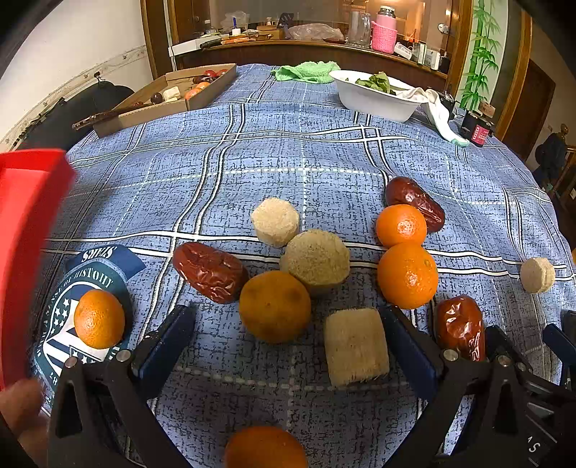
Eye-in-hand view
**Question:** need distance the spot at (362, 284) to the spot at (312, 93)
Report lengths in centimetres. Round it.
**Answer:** 35cm

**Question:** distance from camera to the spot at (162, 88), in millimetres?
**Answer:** 399mm

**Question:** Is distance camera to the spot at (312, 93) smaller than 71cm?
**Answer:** Yes

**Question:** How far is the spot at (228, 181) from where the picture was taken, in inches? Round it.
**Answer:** 7in

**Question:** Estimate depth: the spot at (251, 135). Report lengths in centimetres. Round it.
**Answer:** 22cm

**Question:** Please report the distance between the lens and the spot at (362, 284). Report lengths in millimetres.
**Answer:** 120mm

